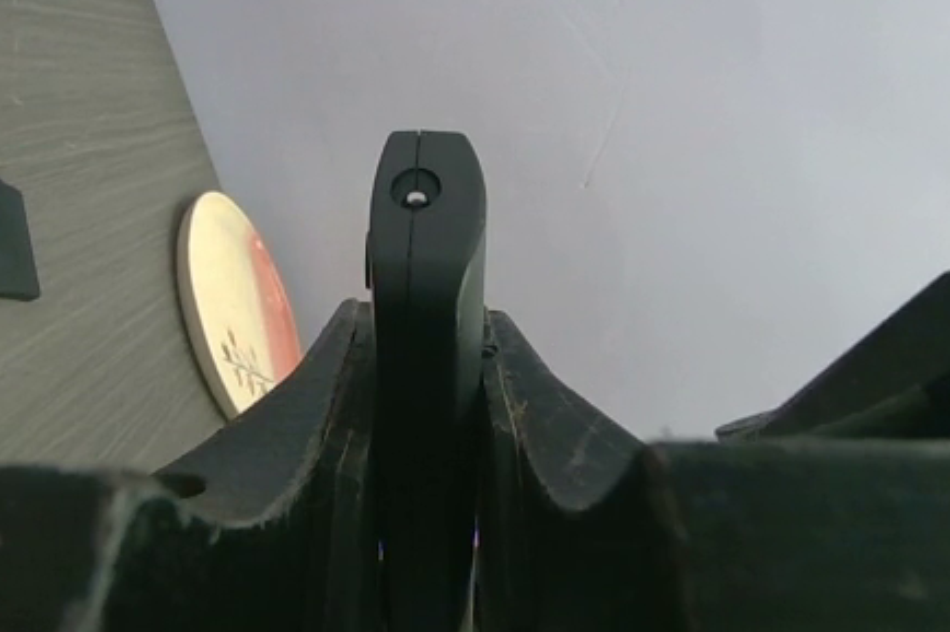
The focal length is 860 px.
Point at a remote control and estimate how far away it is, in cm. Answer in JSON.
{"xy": [427, 259], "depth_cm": 9.5}
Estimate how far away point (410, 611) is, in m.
0.10
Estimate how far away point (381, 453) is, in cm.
8.2
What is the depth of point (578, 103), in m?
0.77
